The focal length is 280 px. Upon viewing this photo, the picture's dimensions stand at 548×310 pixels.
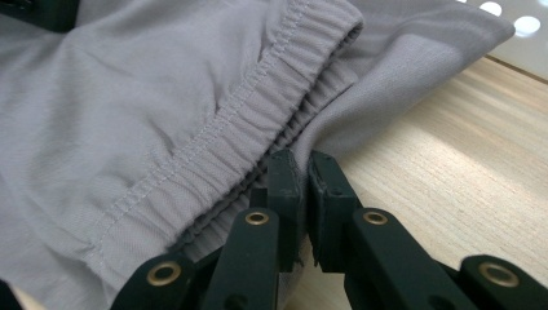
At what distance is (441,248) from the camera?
0.108 meters

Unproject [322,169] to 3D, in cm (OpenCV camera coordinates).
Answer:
(1.5, 0.4, 8.7)

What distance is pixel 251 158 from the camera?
89mm

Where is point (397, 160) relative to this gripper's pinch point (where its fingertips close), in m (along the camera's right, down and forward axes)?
(0.045, -0.006, 0.010)

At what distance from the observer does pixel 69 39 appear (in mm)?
150

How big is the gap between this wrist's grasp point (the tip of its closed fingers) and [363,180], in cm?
3.1

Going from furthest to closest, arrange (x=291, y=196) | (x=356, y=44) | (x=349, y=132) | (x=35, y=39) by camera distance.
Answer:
(x=35, y=39) → (x=356, y=44) → (x=349, y=132) → (x=291, y=196)

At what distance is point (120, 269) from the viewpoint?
8.4cm

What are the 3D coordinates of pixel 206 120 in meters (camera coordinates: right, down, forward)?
(-0.023, -0.012, 0.097)

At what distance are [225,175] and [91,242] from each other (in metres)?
0.049

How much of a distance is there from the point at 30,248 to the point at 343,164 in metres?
0.117

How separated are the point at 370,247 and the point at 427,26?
3.45 inches

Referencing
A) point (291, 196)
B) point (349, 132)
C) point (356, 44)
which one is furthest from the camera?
point (356, 44)

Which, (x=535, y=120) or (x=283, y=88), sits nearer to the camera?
(x=283, y=88)

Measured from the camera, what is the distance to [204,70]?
10.9cm

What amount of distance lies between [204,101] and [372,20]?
85mm

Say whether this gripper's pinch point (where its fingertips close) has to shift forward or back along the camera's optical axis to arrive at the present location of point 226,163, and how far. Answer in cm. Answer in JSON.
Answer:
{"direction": "back", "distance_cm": 2.4}

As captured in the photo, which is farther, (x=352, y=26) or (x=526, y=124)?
(x=526, y=124)

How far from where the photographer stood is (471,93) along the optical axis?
130mm

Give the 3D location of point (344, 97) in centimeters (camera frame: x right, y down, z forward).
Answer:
(2.4, -2.0, 9.5)

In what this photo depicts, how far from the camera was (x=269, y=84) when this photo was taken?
94mm

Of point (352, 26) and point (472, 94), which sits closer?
point (352, 26)

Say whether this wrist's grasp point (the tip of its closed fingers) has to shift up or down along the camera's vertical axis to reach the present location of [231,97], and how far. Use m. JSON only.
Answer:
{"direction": "up", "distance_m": 0.028}

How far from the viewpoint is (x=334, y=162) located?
92mm

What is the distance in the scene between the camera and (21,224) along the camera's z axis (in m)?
0.106

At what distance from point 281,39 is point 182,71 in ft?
0.144

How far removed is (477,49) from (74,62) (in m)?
0.180
